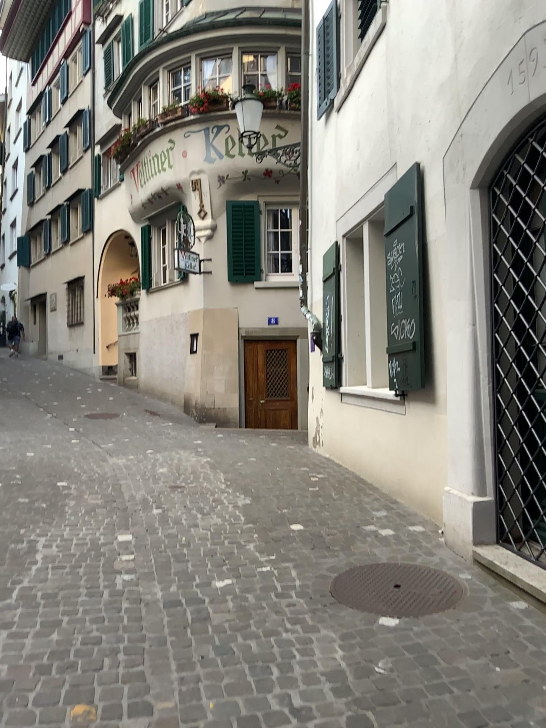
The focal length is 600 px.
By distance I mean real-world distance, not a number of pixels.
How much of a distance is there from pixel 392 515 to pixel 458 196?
236 centimetres

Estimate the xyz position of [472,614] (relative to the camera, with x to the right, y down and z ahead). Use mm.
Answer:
(971, 1252, 2930)

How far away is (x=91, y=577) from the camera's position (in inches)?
134

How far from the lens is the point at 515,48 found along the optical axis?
3.08m

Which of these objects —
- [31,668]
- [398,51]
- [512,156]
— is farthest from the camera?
[398,51]

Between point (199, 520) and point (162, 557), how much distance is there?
2.52 feet

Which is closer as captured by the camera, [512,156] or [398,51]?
[512,156]

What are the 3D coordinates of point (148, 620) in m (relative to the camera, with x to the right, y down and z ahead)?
(-0.60, 1.27, 2.91)

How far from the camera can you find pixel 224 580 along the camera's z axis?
3.40m

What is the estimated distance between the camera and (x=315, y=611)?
3.01 metres

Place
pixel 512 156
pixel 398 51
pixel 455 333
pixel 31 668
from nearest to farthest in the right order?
1. pixel 31 668
2. pixel 512 156
3. pixel 455 333
4. pixel 398 51

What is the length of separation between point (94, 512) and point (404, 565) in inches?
96.1

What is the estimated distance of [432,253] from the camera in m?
4.24

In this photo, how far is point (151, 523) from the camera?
4.44 metres

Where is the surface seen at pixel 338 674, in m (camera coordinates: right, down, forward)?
(0.27, 1.28, 2.43)

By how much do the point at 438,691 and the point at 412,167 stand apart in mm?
3547

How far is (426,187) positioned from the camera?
4281 millimetres

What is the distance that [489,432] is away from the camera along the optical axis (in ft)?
12.3

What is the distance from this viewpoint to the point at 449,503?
385cm

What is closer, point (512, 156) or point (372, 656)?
point (372, 656)

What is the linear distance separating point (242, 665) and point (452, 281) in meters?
2.61

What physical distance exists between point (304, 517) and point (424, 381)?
1422 mm
